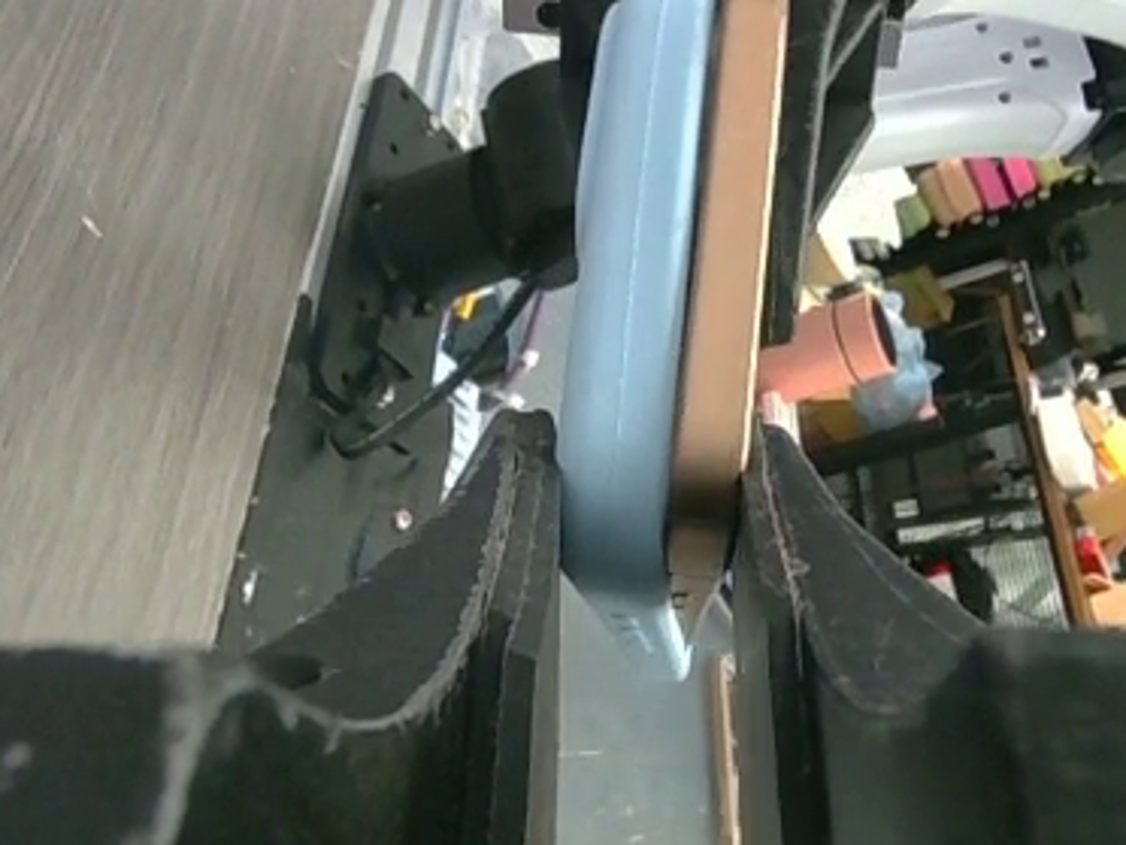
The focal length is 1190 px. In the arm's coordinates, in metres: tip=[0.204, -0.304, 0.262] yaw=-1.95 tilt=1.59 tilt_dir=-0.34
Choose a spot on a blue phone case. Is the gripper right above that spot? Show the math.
Blue phone case: at (628, 286)
Spot straight below the gripper: left of the image
Offset right in the image ≈ -0.024 m, ignoring height (the point only appears right of the landing spot because of the viewpoint)
Offset up in the image ≈ 0.000 m
Image right, in the arm's axes = (cos(yaw), sin(yaw)) = (cos(-1.95), sin(-1.95)) = (-0.370, -0.929)
Image up, in the arm's axes = (-sin(yaw), cos(yaw)) = (0.929, -0.370)
Move = offset right * image right + offset up * image up = -0.024 * (-0.370, -0.929) + 0.000 * (0.929, -0.370) = (0.009, 0.022) m
New position = tip + move = (0.204, -0.304) + (0.009, 0.022) = (0.213, -0.282) m
Distance to move = sqrt(0.009^2 + 0.022^2) = 0.024 m
Lined up (within 0.02 m)? 0.024 >= 0.02, so no
